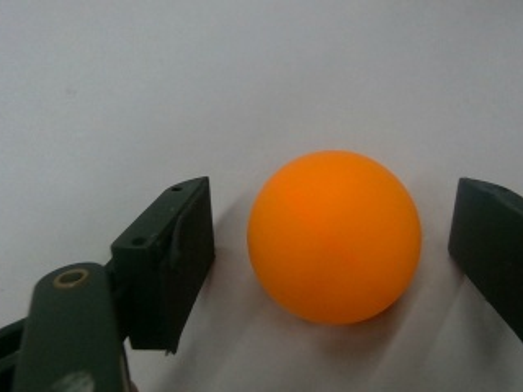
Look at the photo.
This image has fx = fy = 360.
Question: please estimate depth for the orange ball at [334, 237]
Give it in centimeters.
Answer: About 6.9 centimetres.

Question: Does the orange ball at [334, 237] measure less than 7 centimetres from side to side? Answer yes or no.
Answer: yes

